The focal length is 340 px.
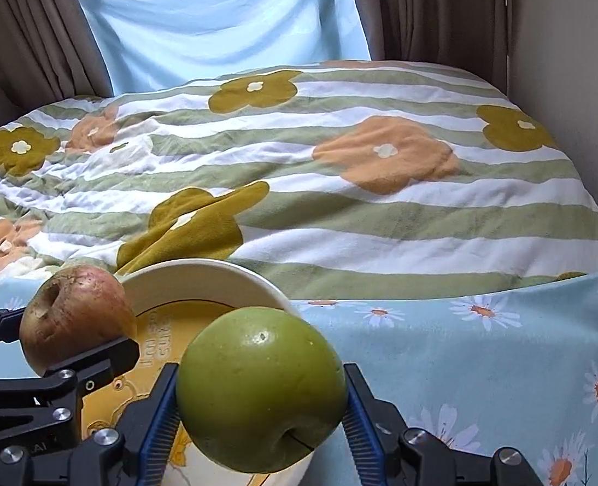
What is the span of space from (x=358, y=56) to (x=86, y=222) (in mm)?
1203

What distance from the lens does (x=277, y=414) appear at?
0.257 ft

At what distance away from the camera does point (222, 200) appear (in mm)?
582

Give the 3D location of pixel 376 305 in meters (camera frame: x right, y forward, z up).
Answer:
(0.059, 0.246, -0.046)

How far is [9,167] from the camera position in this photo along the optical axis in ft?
2.600

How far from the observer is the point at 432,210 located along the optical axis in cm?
53.3

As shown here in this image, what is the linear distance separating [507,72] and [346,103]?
0.743m

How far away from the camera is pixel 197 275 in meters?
0.233

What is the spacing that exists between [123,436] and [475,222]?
555mm

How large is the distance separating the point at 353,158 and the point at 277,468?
61.0 centimetres

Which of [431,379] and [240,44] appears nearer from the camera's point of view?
[431,379]

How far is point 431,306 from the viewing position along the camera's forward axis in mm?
239

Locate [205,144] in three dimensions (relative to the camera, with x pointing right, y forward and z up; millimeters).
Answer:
(-219, 766, 244)

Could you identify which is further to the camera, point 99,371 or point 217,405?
point 99,371

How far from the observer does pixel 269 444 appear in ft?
0.260

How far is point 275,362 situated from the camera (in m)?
0.084

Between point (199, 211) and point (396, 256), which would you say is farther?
point (199, 211)

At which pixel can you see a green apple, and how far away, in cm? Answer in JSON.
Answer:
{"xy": [262, 388], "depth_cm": 8.0}
